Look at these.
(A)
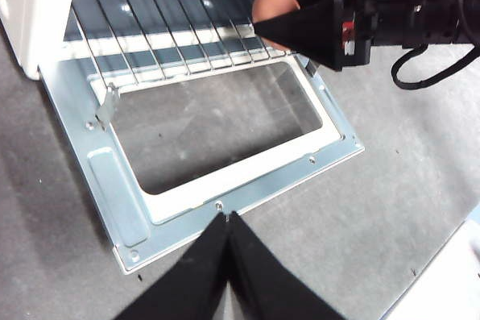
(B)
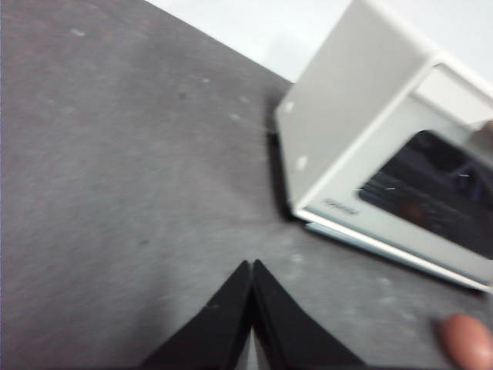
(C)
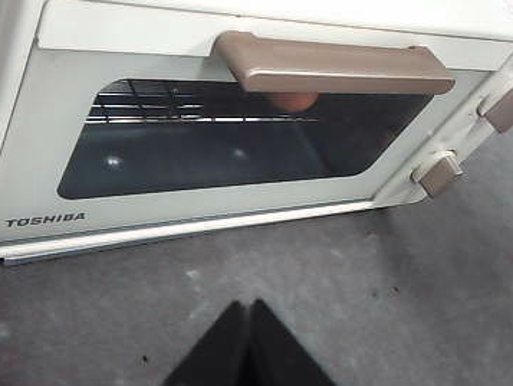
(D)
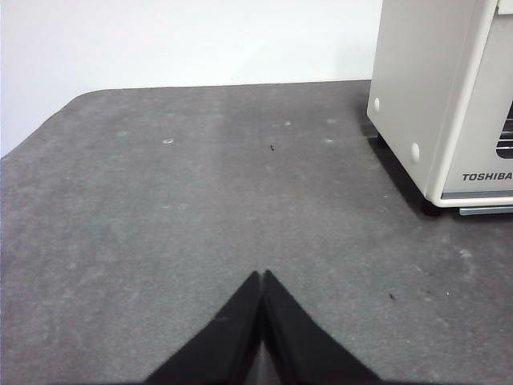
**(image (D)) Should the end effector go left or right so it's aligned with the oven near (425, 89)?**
Right

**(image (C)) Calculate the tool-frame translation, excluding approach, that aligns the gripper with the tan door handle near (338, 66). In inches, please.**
Right by 1.5 inches, then up by 0.3 inches

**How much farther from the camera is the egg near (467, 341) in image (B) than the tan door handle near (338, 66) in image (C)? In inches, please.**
2.3 inches

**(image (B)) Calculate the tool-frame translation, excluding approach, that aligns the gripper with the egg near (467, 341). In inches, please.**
Right by 8.4 inches, then down by 7.8 inches

